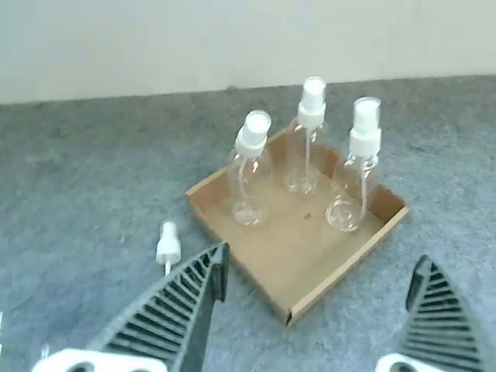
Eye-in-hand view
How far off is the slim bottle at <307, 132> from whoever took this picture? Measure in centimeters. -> 31.2
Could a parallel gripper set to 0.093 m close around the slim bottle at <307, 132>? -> yep
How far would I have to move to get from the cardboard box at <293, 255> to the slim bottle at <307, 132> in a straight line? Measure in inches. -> 4.8
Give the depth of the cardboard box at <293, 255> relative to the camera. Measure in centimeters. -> 34.3
